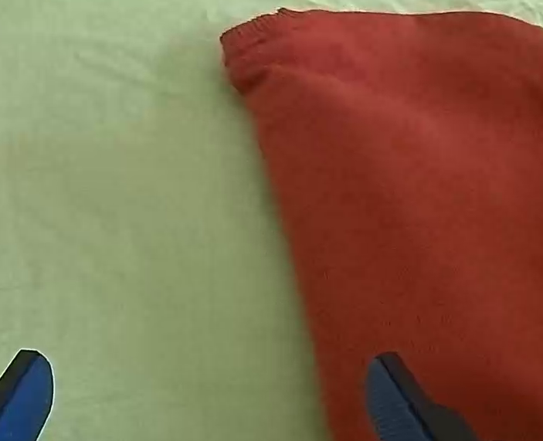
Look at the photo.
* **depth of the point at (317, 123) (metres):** 0.26
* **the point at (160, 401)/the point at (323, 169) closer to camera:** point at (160, 401)
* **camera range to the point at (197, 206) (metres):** 0.27
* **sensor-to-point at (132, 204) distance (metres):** 0.27
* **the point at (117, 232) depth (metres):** 0.26
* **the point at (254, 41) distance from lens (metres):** 0.30
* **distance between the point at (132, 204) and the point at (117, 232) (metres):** 0.02
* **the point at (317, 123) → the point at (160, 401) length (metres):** 0.17
